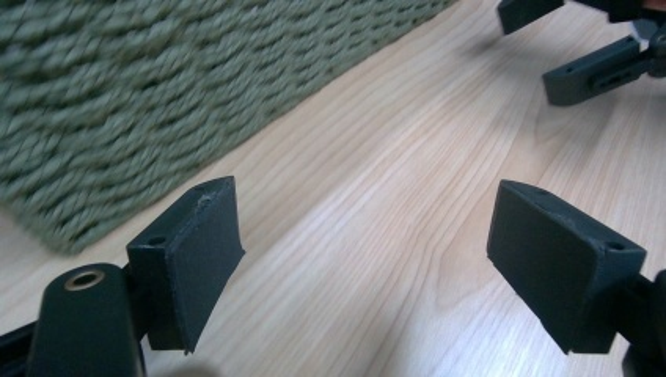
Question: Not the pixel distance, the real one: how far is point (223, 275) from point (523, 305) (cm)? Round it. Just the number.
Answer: 12

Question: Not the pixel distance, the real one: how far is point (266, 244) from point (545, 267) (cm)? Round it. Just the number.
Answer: 10

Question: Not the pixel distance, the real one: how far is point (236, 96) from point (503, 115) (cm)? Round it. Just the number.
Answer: 16

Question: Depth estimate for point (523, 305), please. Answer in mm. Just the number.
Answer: 135

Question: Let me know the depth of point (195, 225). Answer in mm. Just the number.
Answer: 74

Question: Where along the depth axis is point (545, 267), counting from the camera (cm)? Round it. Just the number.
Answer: 8

